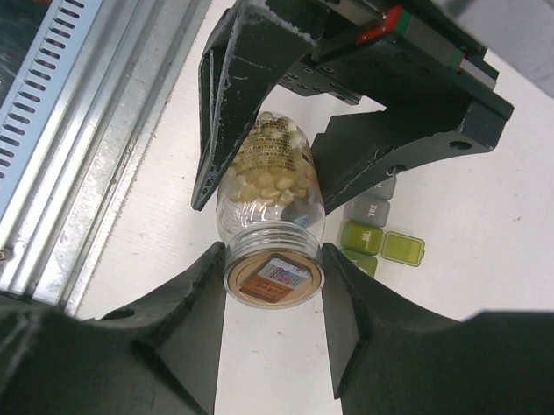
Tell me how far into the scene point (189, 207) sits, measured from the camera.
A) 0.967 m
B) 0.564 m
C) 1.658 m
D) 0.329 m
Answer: D
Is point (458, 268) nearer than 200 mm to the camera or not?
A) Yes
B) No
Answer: B
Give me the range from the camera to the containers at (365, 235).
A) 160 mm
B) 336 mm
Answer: B
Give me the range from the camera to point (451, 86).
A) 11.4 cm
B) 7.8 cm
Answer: A
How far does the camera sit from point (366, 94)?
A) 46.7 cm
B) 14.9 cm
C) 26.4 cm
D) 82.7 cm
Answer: B
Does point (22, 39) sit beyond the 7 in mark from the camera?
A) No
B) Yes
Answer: B
